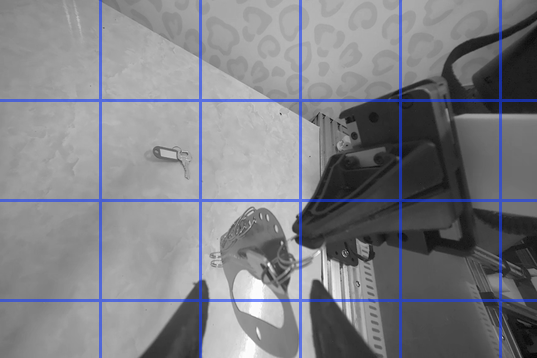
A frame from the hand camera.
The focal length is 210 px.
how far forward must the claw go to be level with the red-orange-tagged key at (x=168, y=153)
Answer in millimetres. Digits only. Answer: 273
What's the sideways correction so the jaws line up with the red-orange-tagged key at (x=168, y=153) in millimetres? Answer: 147 left
